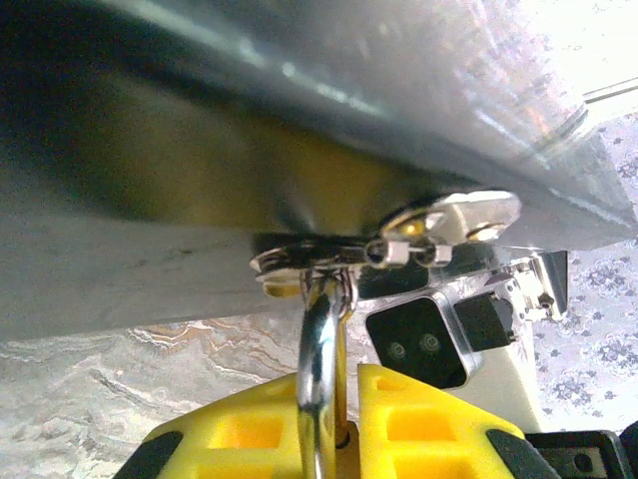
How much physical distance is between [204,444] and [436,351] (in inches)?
5.21

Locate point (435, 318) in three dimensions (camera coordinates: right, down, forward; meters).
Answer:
(0.050, 0.034, 0.168)

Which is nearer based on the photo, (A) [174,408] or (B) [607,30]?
(A) [174,408]

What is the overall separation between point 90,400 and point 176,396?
0.096 feet

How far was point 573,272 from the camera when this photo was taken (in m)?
0.639

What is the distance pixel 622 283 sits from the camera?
1.945 ft

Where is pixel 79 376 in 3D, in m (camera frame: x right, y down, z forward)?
(-0.072, 0.041, 0.118)

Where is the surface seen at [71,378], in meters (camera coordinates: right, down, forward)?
(-0.074, 0.041, 0.117)

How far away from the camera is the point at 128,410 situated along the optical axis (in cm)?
12.7

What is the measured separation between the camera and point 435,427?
2.46 inches

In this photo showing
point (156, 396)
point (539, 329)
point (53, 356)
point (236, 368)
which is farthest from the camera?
point (539, 329)

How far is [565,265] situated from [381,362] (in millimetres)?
381

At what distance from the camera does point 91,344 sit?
0.400 feet

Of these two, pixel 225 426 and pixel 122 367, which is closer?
pixel 225 426

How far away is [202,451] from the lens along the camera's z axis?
5.7 centimetres

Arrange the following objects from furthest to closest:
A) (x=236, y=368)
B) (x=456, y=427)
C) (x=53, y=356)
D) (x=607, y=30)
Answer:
(x=607, y=30)
(x=236, y=368)
(x=53, y=356)
(x=456, y=427)

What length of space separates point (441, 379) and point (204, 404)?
0.326 ft

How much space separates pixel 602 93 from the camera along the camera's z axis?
66.2 cm

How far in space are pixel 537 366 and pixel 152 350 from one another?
67.0 cm

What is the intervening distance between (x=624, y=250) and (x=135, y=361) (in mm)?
717

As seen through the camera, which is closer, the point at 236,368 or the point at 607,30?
the point at 236,368

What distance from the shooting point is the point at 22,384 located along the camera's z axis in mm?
107

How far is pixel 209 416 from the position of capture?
6.7cm
